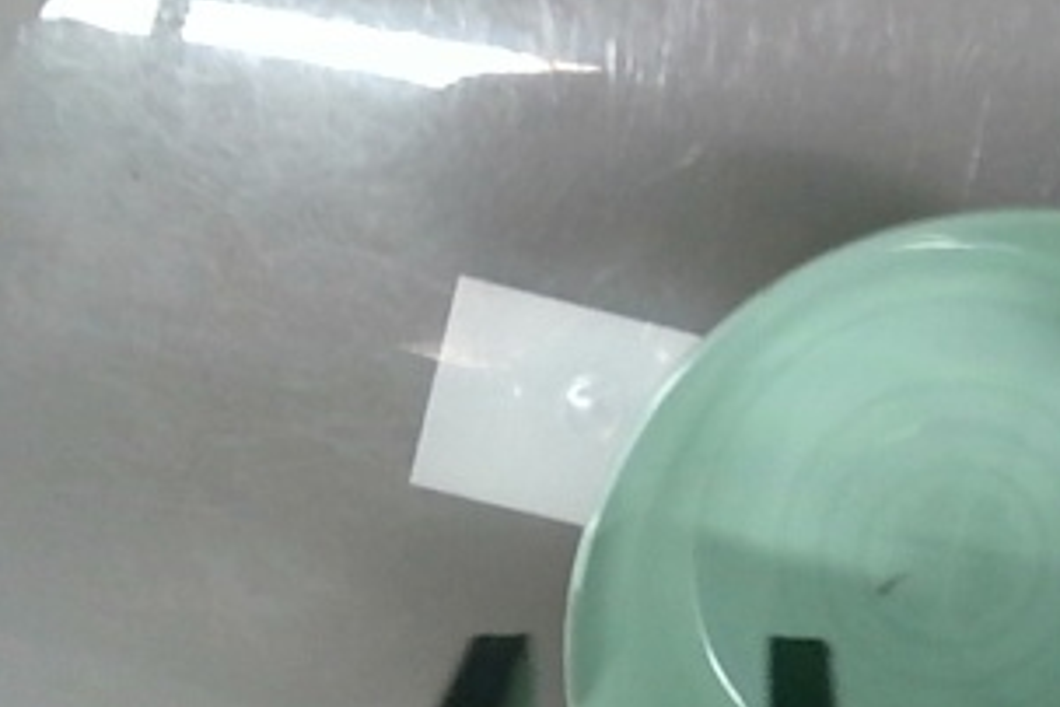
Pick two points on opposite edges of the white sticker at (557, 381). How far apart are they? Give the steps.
Real size ~ 3.6 cm
Edge pixels: (524, 511), (578, 304)
Size in pixels = sqrt((578 - 524)**2 + (511 - 304)**2) = 214 px
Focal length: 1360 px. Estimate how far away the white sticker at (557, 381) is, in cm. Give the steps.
Distance from the camera = focal length * real size / size in pixels = 1360 * 3.6 / 214 = 22.9 cm
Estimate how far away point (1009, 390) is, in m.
0.225
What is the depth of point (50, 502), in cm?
22.2
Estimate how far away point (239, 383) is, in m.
0.221
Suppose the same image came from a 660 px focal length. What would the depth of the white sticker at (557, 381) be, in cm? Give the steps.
Distance from the camera = focal length * real size / size in pixels = 660 * 3.6 / 214 = 11.1 cm
